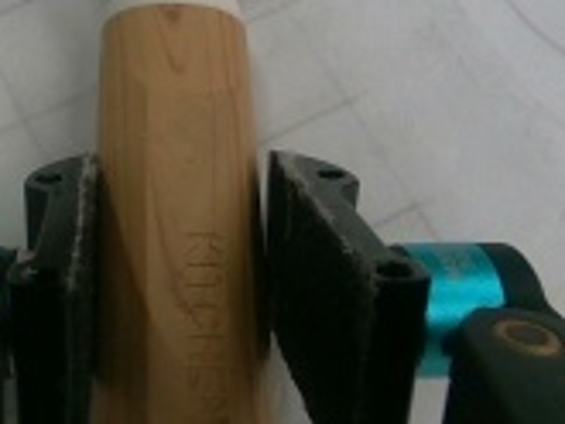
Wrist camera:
- closest to lens, the ladle near 183,292 or the spot at pixel 42,46: the ladle near 183,292
- nearer to lens (the spot at pixel 22,316 / the spot at pixel 340,66): the spot at pixel 22,316
- the spot at pixel 559,53 depth (from camera): 13 cm
